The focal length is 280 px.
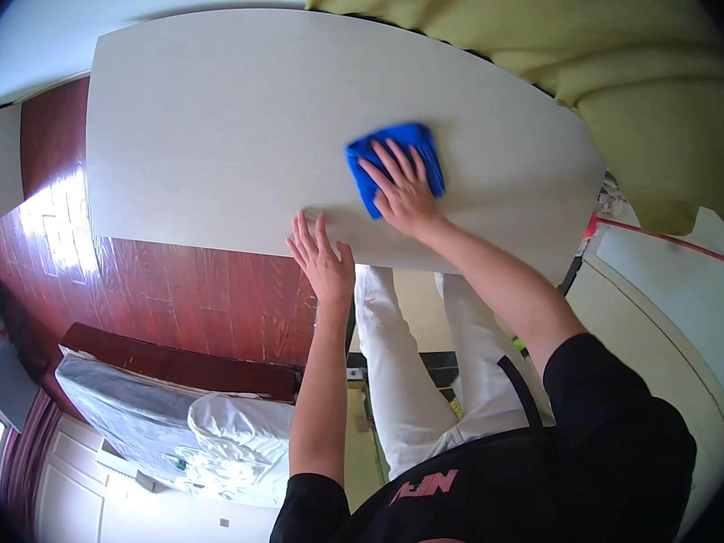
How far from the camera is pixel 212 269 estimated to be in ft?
3.406

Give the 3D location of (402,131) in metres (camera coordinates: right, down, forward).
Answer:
(0.067, -0.224, 0.409)

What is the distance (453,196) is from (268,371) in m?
1.229

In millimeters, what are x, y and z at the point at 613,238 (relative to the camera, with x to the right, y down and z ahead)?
(1474, -169, 1133)

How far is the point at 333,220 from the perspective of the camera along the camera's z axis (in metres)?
0.500

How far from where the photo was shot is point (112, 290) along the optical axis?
3.279 feet

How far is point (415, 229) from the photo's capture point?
45.6 centimetres

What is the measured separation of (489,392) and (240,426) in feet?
3.311

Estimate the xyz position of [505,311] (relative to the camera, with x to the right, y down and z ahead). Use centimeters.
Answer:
(18.2, 5.2, 32.1)

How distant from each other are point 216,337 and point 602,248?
2.214m

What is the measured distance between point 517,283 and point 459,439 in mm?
303

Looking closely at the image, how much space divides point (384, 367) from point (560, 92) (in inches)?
25.79

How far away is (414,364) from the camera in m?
0.583

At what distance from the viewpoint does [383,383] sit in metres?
0.546

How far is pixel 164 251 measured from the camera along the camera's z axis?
950 millimetres

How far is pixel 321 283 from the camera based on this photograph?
0.468 metres

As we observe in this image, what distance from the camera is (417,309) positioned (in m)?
1.101

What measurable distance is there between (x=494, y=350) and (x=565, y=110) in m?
0.552
